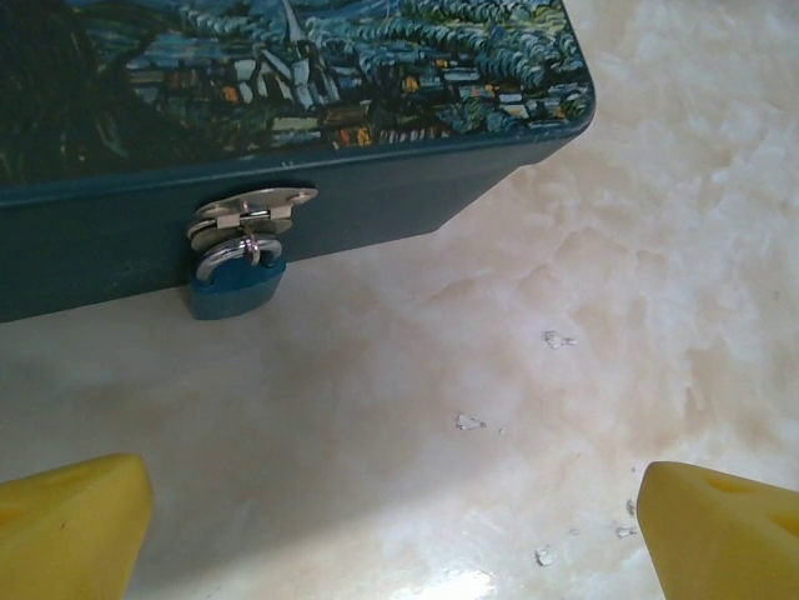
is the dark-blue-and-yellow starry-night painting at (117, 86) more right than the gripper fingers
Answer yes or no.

no

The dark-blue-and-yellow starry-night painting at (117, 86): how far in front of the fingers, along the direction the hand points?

1.4 centimeters

